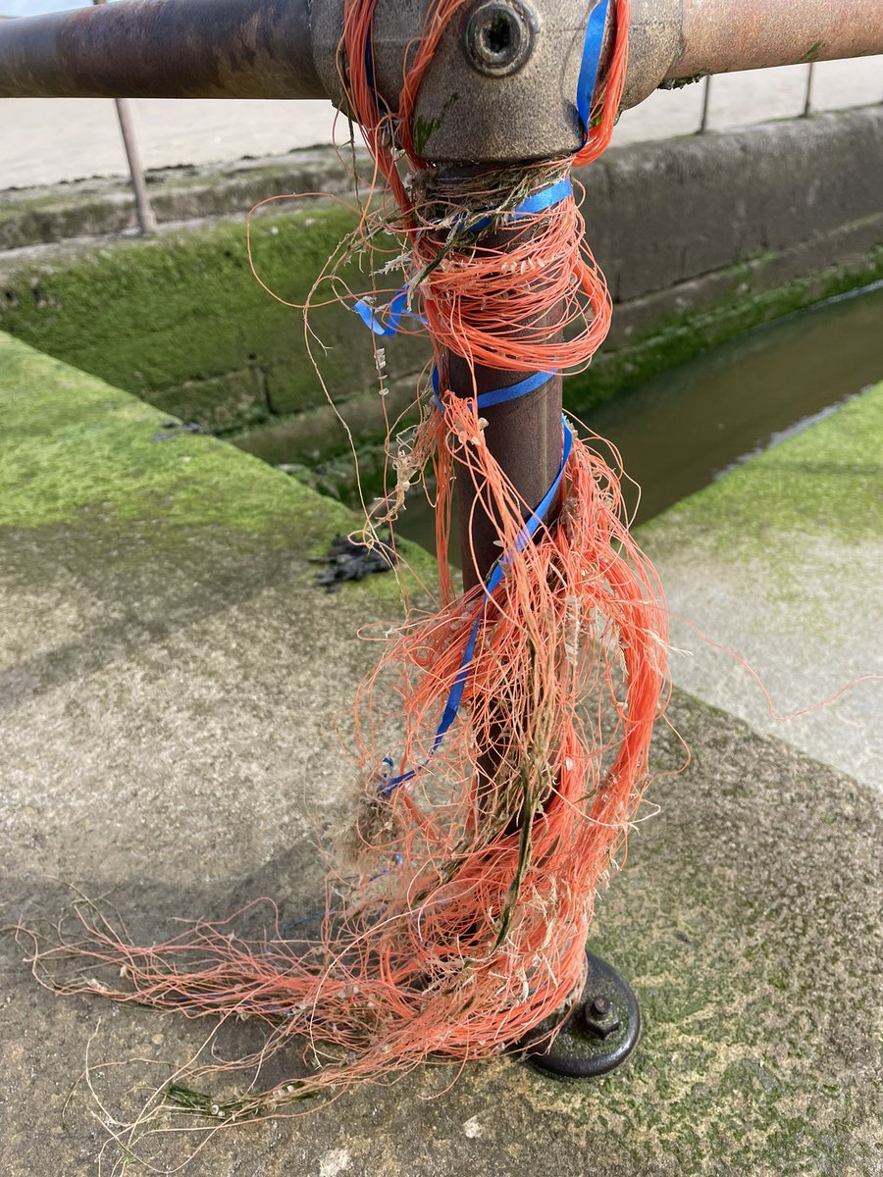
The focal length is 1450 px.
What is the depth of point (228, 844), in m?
1.034
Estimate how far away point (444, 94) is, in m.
0.654
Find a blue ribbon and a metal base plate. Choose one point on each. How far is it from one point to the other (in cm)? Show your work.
Blue ribbon: pixel (490, 590), depth ≈ 76.4 cm
Metal base plate: pixel (590, 1029), depth ≈ 87.5 cm
Difference across the image ≈ 27.3 cm
Depth difference = 87.5 - 76.4 = 11.1 cm
Total distance = √(difference across the image² + depth difference²) = √(27.3² + 11.1²) = 29.5 cm
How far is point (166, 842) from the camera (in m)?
1.040
